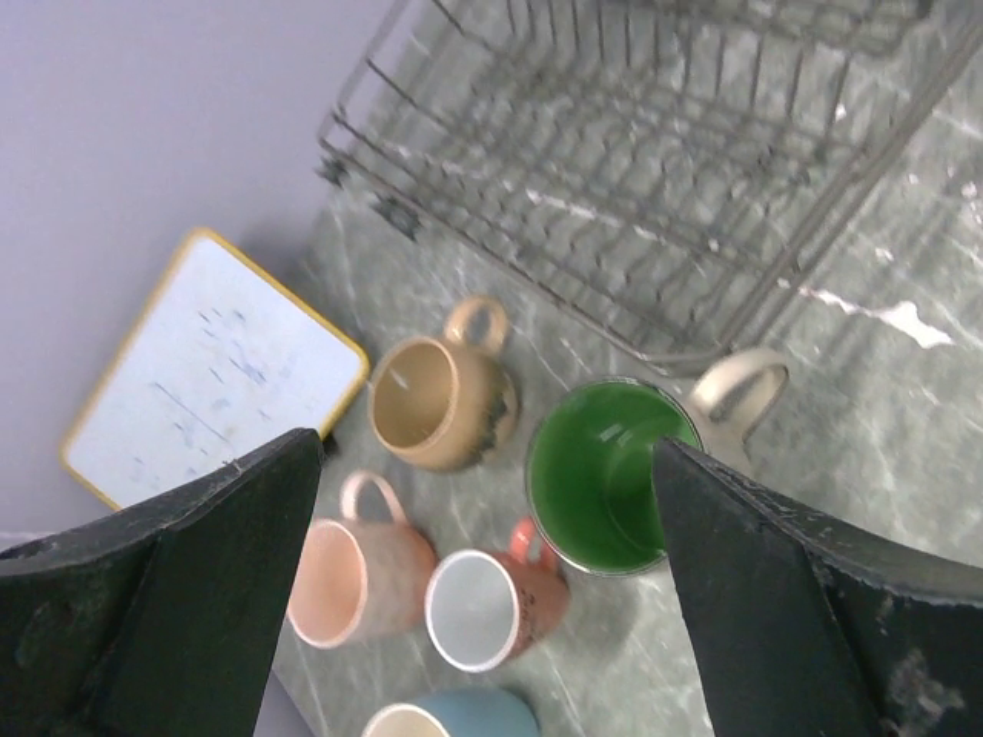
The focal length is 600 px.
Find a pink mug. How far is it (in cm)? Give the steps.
Pixel: (493, 602)
Endpoints: (428, 633), (559, 568)
Apparent span = sqrt((559 - 428)^2 + (633 - 568)^2) = 146 px
Physical span ≈ 9.7 cm
Distance from the camera = focal length * physical span / apparent span = 600 * 9.7 / 146 = 39.9 cm
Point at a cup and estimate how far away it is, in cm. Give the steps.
Pixel: (343, 579)
Endpoints: (347, 640), (387, 482)
Apparent span = sqrt((387 - 347)^2 + (640 - 482)^2) = 163 px
Physical span ≈ 12.1 cm
Distance from the camera = focal length * physical span / apparent span = 600 * 12.1 / 163 = 44.5 cm
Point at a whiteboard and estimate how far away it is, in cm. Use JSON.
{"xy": [226, 364], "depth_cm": 57.4}
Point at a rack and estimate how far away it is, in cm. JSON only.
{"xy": [656, 161], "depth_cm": 45.8}
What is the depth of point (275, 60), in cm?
59.1
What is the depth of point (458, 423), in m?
0.407
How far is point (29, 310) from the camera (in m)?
0.543
